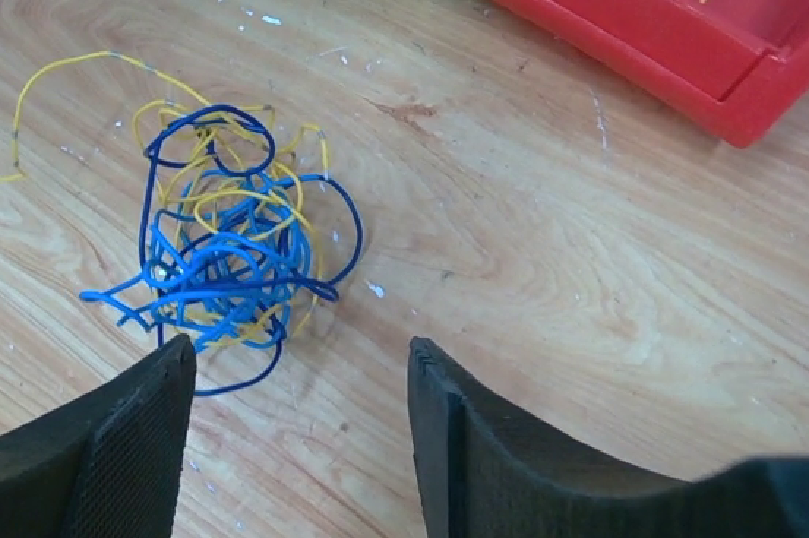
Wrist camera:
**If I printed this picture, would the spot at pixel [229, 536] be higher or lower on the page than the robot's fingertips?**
Lower.

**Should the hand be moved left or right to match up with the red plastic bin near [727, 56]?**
Right.

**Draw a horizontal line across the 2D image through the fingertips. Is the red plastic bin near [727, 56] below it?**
No.

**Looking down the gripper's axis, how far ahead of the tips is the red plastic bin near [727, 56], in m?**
0.089 m.

